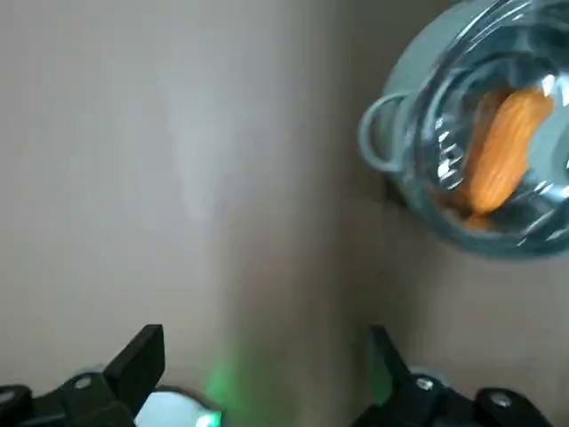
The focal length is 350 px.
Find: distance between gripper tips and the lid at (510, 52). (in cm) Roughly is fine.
37
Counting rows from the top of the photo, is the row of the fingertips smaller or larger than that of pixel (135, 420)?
Smaller.
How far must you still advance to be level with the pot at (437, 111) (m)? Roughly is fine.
0.16
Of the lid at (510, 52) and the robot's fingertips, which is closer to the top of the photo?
The lid at (510, 52).
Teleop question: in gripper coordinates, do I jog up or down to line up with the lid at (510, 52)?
up
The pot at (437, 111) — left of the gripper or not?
Nope.
